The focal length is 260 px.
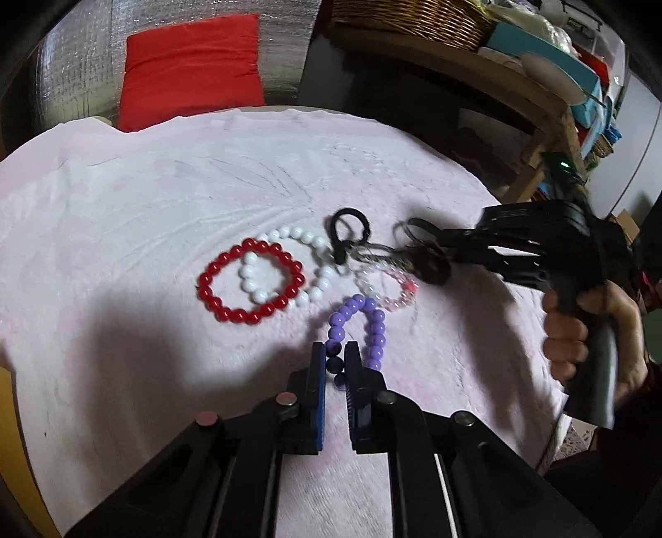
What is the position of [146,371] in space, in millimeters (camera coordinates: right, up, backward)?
(-108, -51, -114)

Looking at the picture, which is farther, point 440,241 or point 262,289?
point 440,241

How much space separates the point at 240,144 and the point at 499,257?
33.6 centimetres

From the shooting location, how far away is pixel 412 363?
157 millimetres

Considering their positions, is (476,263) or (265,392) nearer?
(265,392)

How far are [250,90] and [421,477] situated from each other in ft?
2.480

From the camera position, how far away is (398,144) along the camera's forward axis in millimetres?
411

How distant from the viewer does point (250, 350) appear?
13.9cm

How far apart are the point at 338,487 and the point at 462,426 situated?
84 mm

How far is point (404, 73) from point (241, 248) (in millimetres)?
930

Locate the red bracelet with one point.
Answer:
(248, 286)

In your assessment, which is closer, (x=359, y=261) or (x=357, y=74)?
(x=359, y=261)

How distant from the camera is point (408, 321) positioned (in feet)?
0.580

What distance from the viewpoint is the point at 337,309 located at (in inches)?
6.63

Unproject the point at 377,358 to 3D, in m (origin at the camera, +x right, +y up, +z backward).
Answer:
(0.028, -0.045, -0.148)

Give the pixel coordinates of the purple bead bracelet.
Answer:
[372,319]

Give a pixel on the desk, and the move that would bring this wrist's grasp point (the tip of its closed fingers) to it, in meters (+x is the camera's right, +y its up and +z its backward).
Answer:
(124, 199), offset (-0.217, 0.124, -0.060)

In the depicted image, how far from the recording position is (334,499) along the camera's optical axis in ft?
0.323

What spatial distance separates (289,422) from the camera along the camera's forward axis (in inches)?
2.90

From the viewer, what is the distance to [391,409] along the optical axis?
73 millimetres
